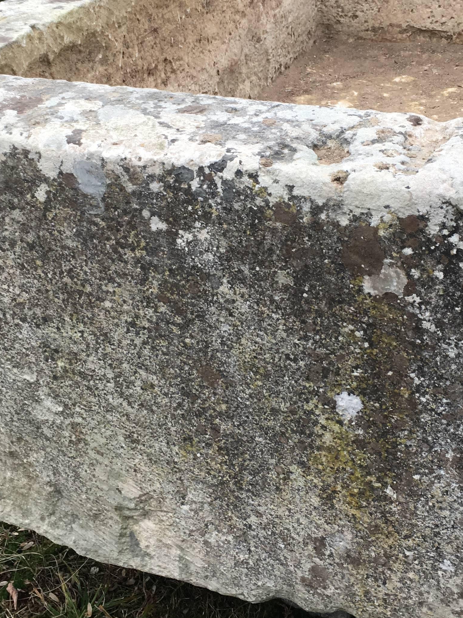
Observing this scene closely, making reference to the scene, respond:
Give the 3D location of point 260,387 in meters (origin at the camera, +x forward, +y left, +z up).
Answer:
(1.52, -0.05, -0.13)

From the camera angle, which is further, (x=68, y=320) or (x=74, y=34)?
(x=74, y=34)

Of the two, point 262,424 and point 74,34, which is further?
point 74,34

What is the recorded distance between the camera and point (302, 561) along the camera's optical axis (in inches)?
67.5

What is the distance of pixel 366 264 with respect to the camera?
1.31 m

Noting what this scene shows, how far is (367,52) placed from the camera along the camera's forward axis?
3.61 m

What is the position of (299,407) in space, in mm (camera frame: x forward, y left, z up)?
(1510, -113, -162)

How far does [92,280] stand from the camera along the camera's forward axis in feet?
5.16

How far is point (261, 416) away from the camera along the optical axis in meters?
1.56

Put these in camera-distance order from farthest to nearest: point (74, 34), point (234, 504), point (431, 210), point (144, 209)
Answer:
point (74, 34)
point (234, 504)
point (144, 209)
point (431, 210)

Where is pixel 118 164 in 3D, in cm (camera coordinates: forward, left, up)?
(142, 18, 23)

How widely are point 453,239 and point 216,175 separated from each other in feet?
1.21

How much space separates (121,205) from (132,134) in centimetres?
12

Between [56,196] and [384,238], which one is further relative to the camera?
[56,196]

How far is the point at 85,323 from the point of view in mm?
1638

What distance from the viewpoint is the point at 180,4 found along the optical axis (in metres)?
2.59

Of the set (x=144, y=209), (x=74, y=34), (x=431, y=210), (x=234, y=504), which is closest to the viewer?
(x=431, y=210)

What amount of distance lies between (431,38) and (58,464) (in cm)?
246

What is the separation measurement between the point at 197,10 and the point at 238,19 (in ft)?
0.96

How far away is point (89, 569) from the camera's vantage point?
2.27 m

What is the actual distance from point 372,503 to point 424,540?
4.1 inches

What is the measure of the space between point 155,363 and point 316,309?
35 cm

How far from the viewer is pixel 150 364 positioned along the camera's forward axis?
5.29 ft
